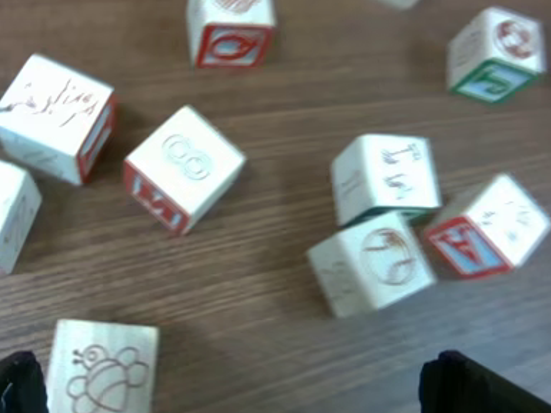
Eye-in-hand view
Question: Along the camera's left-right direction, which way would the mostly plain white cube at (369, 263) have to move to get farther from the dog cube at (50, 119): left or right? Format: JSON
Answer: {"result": "right"}

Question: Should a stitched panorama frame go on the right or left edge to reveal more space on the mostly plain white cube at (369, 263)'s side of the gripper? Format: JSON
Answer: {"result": "right"}

